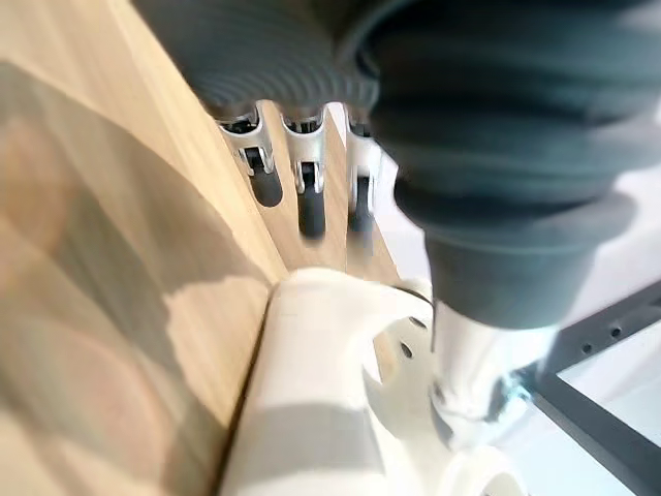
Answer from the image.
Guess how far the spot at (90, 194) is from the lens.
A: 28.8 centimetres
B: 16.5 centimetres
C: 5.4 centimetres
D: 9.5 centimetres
C: 5.4 centimetres

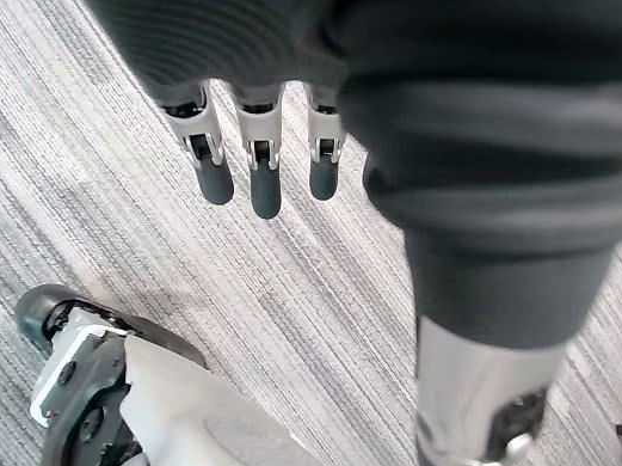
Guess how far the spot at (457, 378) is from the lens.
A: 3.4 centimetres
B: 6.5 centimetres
B: 6.5 centimetres

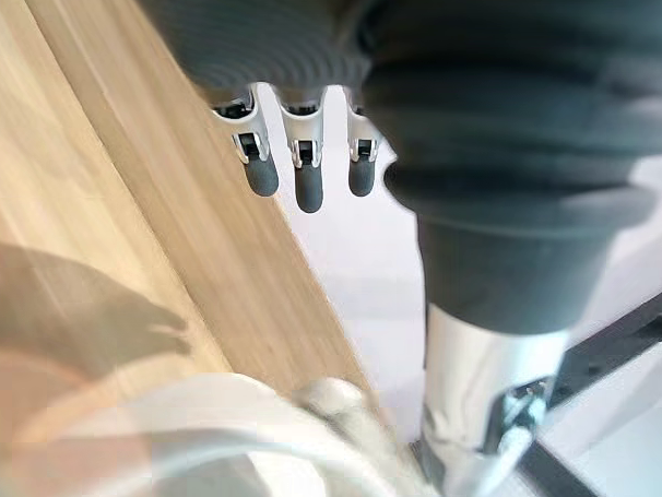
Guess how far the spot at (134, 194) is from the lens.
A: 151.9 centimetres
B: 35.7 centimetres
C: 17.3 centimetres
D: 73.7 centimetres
C: 17.3 centimetres

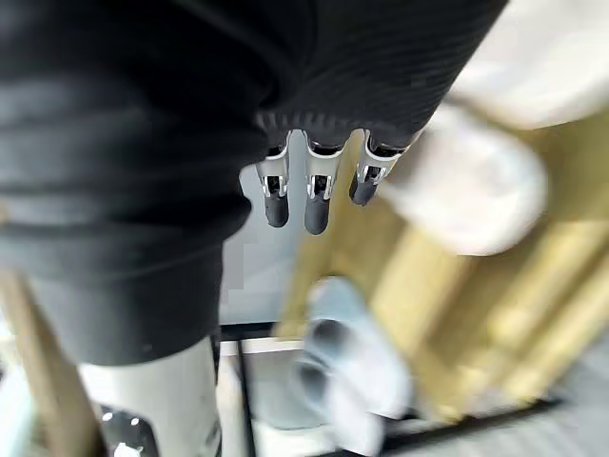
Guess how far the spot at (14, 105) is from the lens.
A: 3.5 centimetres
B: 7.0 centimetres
A: 3.5 centimetres

